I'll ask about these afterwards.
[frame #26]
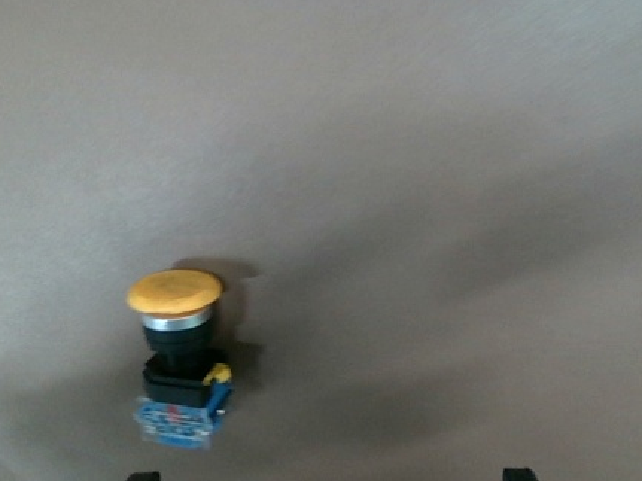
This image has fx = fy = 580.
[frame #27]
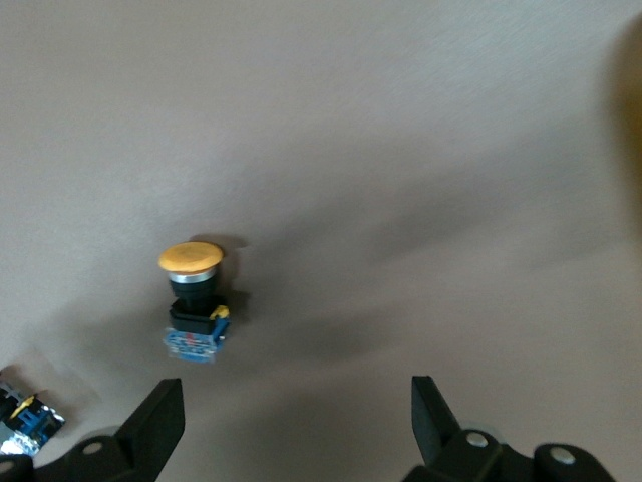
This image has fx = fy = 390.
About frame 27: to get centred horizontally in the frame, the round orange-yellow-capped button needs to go right.
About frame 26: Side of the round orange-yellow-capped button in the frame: left.
